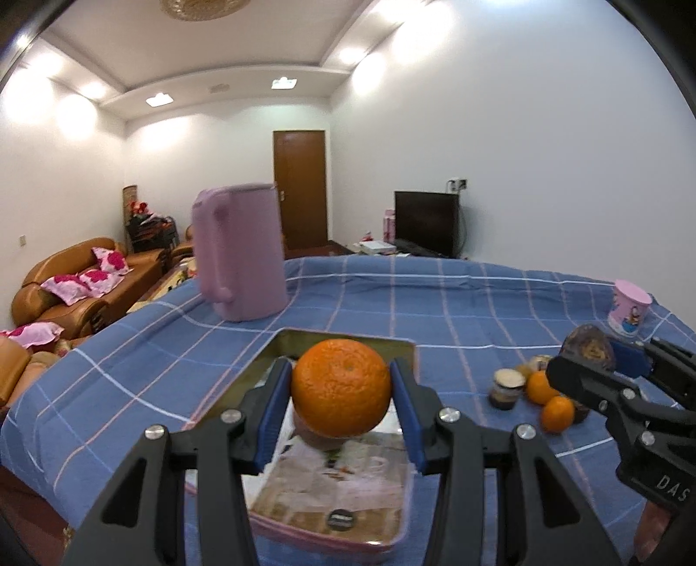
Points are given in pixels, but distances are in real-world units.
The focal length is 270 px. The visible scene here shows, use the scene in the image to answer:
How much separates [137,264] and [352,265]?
3.182 meters

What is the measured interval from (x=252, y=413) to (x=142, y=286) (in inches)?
111.47

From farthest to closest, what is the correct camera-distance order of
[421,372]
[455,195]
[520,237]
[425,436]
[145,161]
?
[145,161] > [455,195] > [520,237] > [421,372] > [425,436]

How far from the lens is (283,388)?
100 millimetres

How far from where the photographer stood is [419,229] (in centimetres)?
191.5

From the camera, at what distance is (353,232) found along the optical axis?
11.971 feet

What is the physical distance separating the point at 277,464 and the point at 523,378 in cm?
23.8

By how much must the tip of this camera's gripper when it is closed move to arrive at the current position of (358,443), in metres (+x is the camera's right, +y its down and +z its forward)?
(0.015, 0.085, 0.065)

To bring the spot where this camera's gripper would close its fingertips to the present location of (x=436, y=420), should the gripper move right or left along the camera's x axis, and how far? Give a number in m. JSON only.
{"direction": "right", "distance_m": 0.031}

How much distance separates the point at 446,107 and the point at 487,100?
1.398ft

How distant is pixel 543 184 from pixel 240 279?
1433mm

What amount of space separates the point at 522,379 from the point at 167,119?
500.8cm

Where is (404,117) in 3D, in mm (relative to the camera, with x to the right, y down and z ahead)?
(581, -1645, 1975)

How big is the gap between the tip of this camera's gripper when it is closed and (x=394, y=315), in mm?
297

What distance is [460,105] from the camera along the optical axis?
133.6cm

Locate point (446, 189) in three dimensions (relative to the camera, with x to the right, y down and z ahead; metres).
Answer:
(0.761, -0.778, 1.701)

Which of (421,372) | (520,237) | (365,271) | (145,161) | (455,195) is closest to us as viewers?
(421,372)

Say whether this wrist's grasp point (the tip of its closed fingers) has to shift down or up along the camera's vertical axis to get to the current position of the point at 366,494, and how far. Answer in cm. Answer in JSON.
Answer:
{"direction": "down", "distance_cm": 10.4}

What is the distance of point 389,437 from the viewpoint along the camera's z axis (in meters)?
0.198

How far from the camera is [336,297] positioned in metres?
0.472

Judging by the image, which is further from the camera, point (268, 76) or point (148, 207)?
point (148, 207)

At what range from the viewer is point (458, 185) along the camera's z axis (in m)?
1.586

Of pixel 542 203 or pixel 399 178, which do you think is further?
pixel 399 178

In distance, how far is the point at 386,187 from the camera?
2.577m

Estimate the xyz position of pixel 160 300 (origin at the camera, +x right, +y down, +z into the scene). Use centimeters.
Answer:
(-32.9, 0.6, 40.4)

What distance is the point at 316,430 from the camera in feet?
0.330

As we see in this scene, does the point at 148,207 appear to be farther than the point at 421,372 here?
Yes
